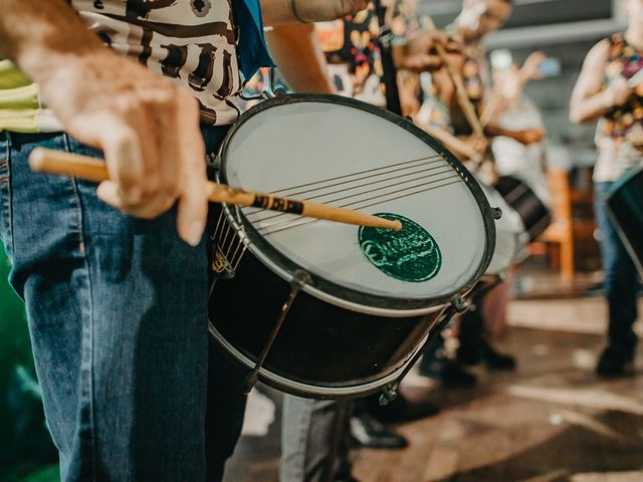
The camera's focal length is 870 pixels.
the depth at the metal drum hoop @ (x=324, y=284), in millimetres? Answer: about 966 millimetres
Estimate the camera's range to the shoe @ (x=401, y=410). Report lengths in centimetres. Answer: about 232.6 centimetres
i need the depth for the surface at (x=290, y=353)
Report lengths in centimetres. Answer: about 105.3 centimetres
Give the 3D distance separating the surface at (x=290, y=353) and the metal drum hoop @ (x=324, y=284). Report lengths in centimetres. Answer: about 13.0 centimetres
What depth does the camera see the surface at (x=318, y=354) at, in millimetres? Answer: about 1047 millimetres
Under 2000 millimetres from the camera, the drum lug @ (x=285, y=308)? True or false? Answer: true
